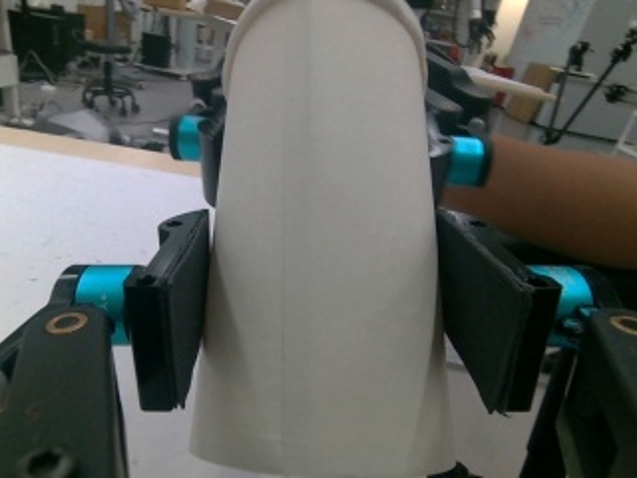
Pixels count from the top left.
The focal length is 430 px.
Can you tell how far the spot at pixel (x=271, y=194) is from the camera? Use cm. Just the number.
9

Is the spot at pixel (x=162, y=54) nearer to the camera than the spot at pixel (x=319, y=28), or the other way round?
spot at pixel (x=319, y=28)

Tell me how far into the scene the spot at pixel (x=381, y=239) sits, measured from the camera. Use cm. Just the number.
9

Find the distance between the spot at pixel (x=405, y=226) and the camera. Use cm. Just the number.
10

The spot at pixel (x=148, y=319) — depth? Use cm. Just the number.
7

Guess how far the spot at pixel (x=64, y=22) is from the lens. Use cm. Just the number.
309

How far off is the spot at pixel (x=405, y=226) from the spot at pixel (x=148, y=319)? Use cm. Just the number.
6

